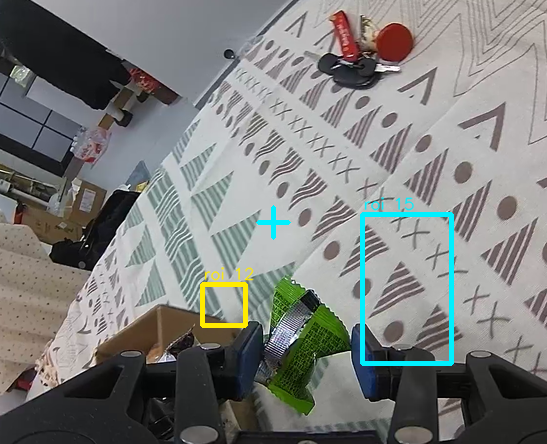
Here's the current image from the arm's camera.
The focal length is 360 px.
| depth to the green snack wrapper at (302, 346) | 13.6 centimetres |
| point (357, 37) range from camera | 37.1 centimetres |
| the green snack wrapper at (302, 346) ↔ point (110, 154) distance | 242.3 centimetres |
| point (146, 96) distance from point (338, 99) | 208.7 centimetres |
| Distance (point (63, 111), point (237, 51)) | 159.6 centimetres |
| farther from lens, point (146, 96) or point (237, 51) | point (146, 96) |
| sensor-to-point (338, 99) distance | 36.5 centimetres |
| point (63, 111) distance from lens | 223.9 centimetres |
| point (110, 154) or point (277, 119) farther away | point (110, 154) |
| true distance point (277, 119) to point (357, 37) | 13.7 centimetres |
